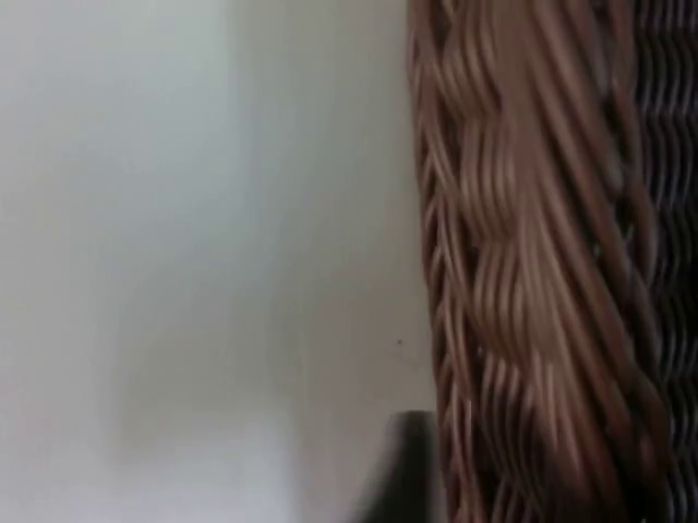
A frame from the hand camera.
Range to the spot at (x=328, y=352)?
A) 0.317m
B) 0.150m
B) 0.150m
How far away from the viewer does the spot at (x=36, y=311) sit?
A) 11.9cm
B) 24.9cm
A) 11.9cm
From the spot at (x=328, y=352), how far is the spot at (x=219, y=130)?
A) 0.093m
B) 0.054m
B) 0.054m
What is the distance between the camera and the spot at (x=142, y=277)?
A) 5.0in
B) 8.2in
A) 5.0in
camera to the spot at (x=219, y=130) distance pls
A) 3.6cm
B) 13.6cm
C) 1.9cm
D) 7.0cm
B) 13.6cm
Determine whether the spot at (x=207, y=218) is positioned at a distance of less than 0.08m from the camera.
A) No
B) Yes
A) No
